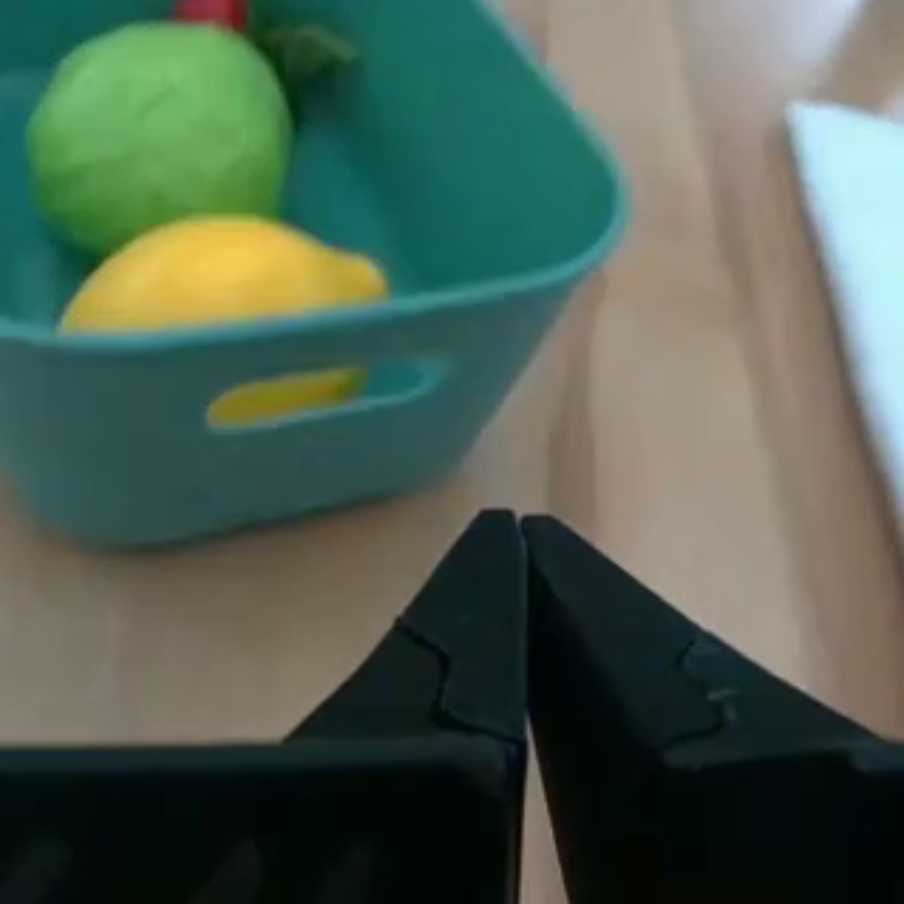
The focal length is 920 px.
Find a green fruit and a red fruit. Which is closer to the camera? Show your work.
Green fruit: pixel (162, 114), depth ≈ 16.6 cm
Red fruit: pixel (213, 1), depth ≈ 21.1 cm
Compare the depths: 16.6 < 21.1
Closer: green fruit
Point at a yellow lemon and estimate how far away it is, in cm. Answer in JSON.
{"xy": [219, 267], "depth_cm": 13.7}
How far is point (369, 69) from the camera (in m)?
0.20
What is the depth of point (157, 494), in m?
0.13
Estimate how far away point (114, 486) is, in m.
0.12
